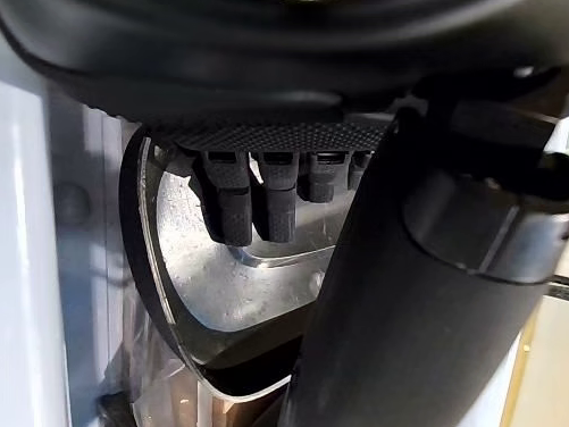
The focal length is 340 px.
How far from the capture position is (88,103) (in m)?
0.073

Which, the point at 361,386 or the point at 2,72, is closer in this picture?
the point at 361,386

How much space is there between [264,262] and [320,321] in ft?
0.592

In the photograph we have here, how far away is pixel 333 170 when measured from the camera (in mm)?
148

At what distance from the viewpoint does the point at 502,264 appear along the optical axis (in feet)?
0.196

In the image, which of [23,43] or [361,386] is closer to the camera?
[23,43]

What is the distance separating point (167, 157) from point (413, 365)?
121 mm

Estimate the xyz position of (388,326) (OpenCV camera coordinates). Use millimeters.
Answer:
(22, 24, 72)

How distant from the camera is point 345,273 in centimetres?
7.8

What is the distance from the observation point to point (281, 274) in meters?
0.271

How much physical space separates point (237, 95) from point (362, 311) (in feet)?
0.168

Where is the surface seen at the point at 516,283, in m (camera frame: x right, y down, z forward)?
(0.043, 0.013, 0.062)

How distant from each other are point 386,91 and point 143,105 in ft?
0.153

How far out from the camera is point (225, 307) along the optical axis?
0.230m

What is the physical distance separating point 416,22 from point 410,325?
0.056 m

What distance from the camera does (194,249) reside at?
8.43 inches

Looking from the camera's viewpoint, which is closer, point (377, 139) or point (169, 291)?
point (377, 139)

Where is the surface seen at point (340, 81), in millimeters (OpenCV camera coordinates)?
(9, -22, 58)

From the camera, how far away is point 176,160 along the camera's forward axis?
133 mm

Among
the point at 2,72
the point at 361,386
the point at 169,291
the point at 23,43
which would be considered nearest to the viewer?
the point at 23,43

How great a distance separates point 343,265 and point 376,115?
34 mm

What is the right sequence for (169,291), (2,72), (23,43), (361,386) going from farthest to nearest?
(169,291), (2,72), (361,386), (23,43)

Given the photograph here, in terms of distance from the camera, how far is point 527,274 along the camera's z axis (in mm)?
60
